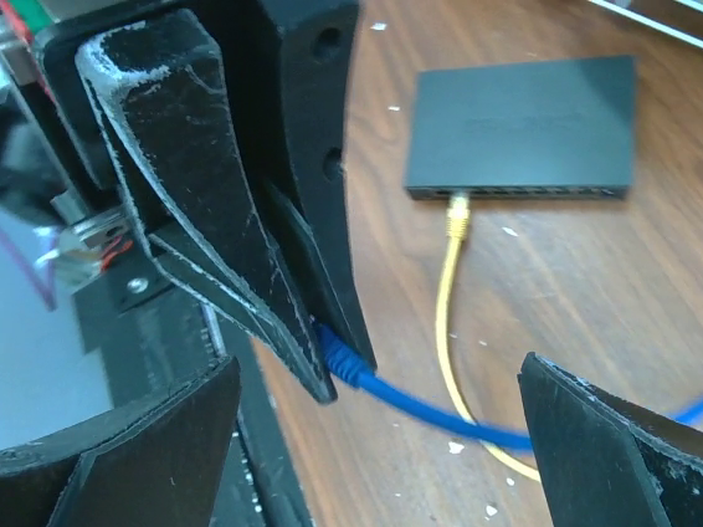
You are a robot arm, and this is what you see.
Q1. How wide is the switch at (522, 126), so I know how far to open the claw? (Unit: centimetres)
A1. 10.2 cm

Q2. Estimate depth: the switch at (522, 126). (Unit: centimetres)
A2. 35.2 cm

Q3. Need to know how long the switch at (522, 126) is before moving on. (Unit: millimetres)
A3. 158 mm

